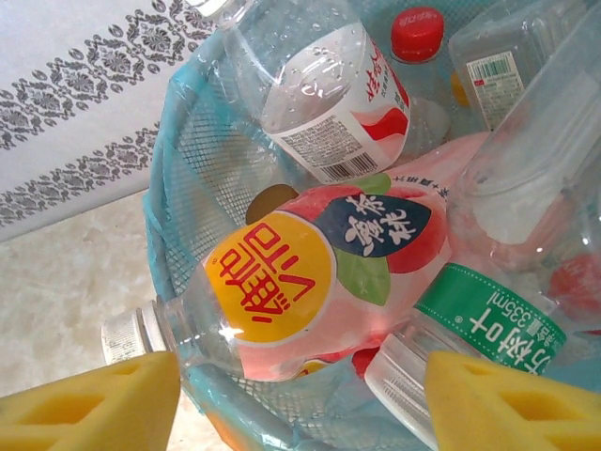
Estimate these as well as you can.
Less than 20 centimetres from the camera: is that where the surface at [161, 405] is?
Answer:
yes
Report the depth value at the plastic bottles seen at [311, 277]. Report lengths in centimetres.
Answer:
approx. 11.7 centimetres
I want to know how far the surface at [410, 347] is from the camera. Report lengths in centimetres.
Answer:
approx. 11.5 centimetres
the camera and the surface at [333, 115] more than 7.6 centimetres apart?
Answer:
yes
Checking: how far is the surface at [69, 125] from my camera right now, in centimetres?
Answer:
approx. 50.6 centimetres
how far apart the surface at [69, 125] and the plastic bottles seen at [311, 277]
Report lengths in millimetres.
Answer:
approx. 530 millimetres
